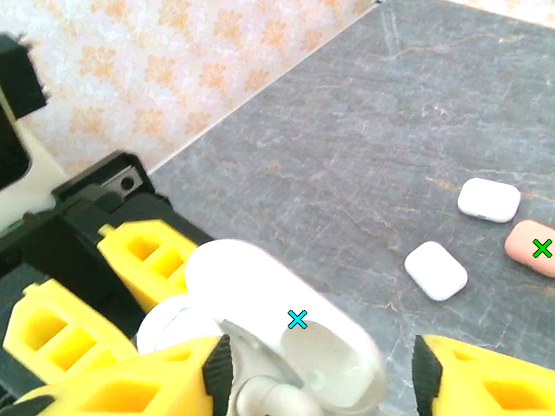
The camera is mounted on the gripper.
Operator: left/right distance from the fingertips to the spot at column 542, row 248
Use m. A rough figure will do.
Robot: 0.21 metres to the right.
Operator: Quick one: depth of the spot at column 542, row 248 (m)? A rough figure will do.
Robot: 0.37 metres.
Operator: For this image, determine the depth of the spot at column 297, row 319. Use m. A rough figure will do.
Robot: 0.10 metres.
